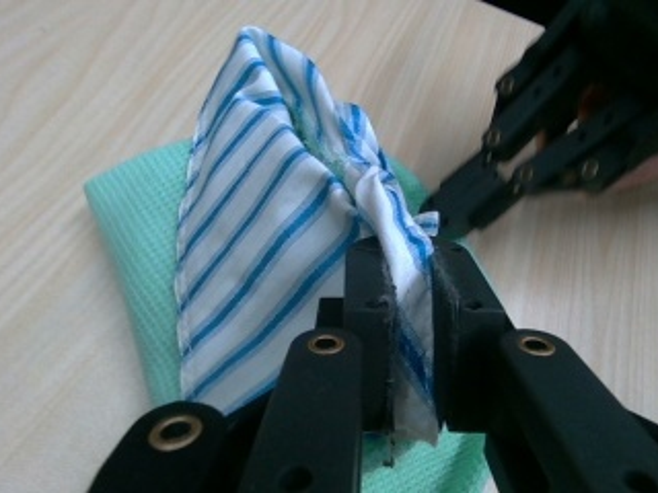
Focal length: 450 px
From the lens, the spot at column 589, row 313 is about 20.5 cm away.
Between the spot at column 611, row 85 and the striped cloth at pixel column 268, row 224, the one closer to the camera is the striped cloth at pixel column 268, row 224.
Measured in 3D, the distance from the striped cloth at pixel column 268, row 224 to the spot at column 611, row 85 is 13.4 cm.
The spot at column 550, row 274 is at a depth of 21.3 cm.
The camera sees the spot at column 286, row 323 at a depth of 12.6 cm.
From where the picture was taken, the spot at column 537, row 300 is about 20.4 cm away.
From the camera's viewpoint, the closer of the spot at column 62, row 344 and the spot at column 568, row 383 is the spot at column 568, row 383.
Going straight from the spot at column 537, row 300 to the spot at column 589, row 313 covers 2.7 cm.
